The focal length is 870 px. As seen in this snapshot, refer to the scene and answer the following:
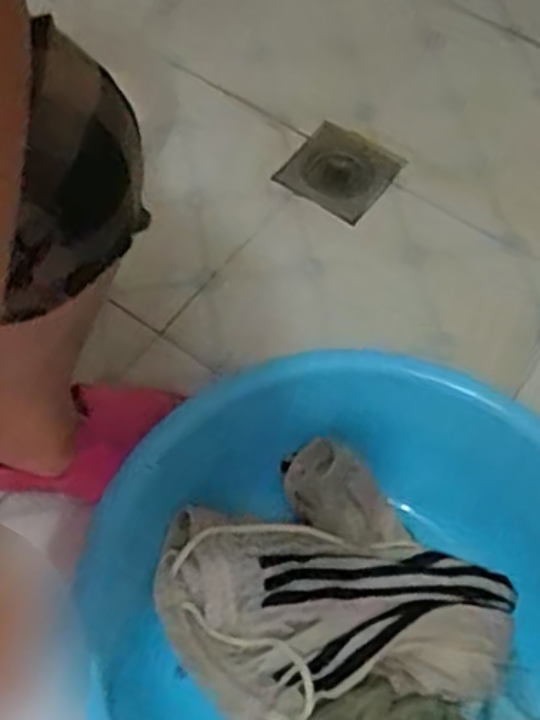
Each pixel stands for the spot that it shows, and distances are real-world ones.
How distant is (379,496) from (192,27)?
0.756m

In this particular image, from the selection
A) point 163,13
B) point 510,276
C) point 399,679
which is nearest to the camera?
point 399,679

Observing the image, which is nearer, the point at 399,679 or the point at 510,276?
the point at 399,679

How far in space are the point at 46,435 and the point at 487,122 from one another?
2.106ft

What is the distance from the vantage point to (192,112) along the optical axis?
974mm

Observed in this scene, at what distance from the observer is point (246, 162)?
0.941 meters

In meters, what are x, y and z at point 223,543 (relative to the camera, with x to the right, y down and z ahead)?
(-0.035, 0.137, 0.668)

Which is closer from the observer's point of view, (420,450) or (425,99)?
(420,450)

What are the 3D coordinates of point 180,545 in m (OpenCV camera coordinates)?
(-0.067, 0.138, 0.665)

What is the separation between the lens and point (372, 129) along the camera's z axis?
0.966 metres

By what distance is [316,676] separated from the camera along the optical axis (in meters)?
0.616

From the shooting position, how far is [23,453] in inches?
27.06

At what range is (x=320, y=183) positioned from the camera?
0.930 meters

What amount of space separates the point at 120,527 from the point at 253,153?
45.1 cm

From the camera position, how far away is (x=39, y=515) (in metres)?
0.688

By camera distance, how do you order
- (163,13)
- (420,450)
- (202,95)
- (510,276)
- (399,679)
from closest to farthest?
(399,679) < (420,450) < (510,276) < (202,95) < (163,13)

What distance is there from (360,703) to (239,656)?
8.9 centimetres

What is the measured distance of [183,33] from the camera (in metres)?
1.163

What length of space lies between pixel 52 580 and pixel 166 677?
0.377 ft

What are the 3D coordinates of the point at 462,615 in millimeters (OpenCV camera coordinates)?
(132, 175, 628)

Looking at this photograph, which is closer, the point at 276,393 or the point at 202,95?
the point at 276,393

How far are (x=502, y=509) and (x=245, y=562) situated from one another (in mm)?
193

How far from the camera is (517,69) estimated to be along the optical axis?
102.1cm
